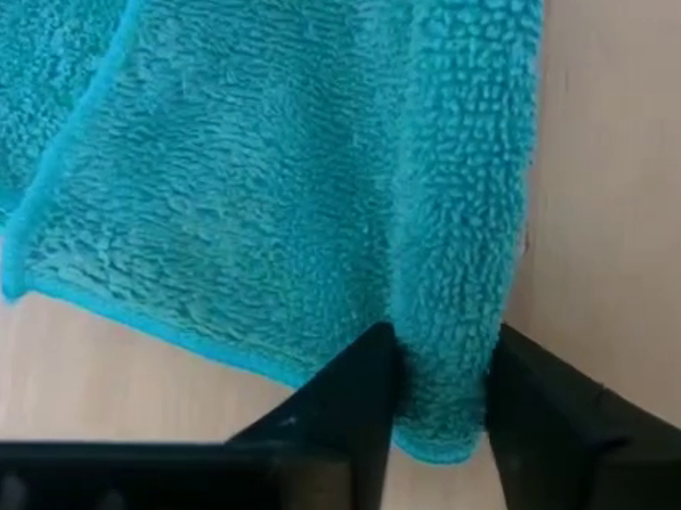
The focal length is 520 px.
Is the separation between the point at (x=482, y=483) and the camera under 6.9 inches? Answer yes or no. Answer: yes
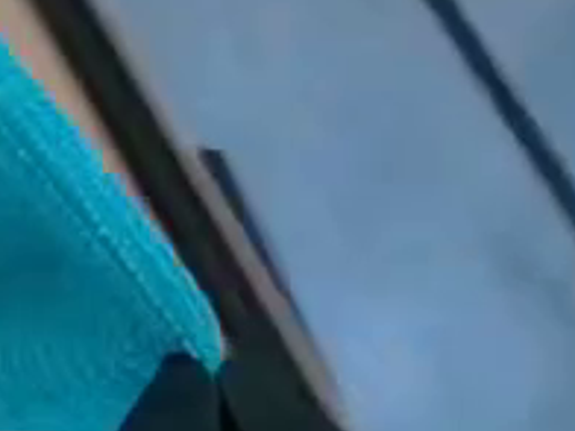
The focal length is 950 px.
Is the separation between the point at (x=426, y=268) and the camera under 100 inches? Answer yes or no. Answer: yes
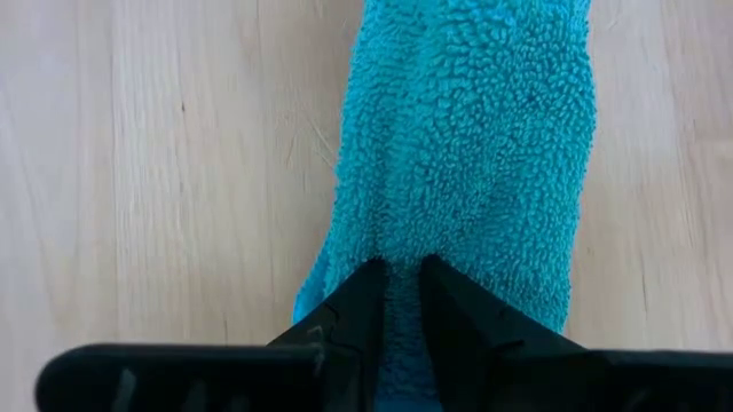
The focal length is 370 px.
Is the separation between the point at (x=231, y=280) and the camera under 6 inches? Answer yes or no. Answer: yes
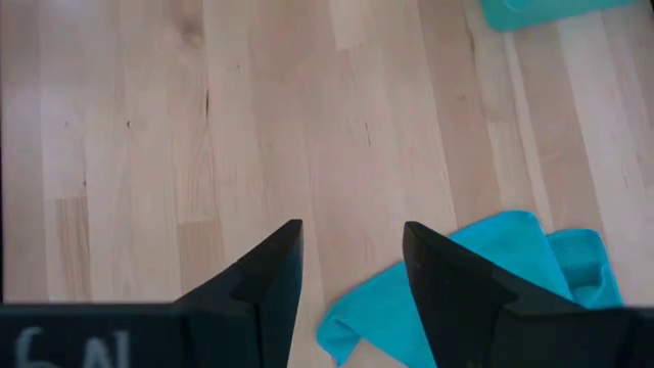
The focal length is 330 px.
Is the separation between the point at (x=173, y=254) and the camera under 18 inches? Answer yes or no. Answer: yes
